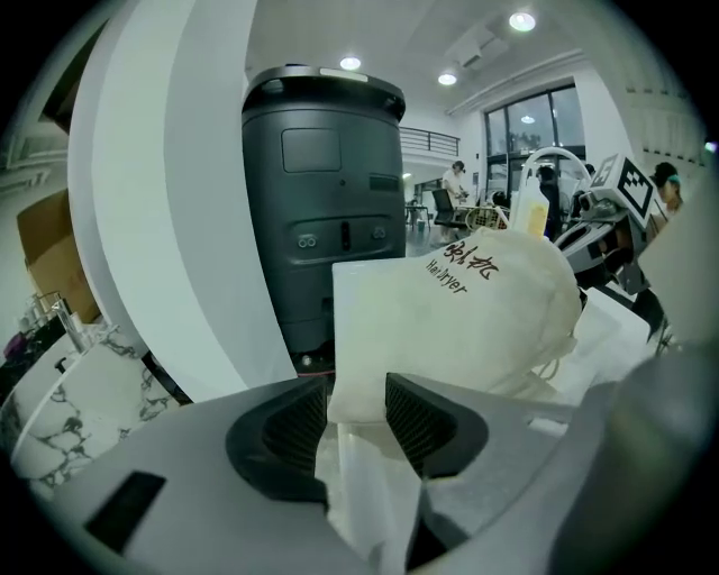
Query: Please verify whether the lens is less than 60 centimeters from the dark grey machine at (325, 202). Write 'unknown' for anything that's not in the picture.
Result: yes
